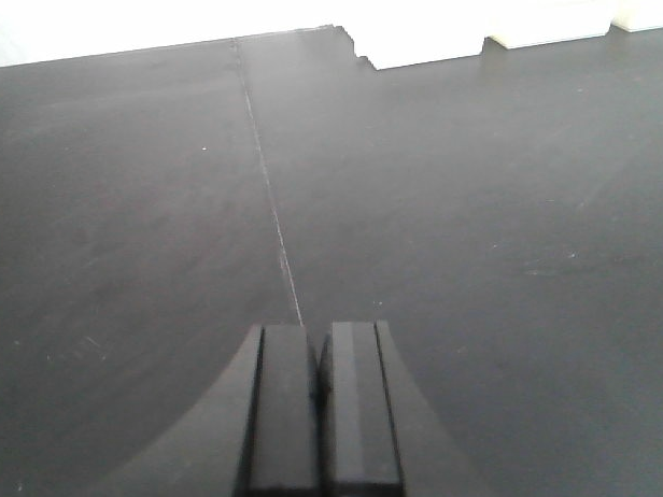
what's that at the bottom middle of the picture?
the gripper's two dark fingers
If I drew a straight line from point <524, 472> to the bare black table seen at <469, 207>, how long would it be?
Around 19.8 cm.
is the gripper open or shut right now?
shut, or very nearly
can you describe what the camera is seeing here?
it's a mostly empty dark surface with a thin pale line running down it and some small specks and scuffs. a pair of dark gripper fingers pokes in from the bottom, and there are some bright white shapes along the top edge.
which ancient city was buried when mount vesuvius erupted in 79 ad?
pompeii
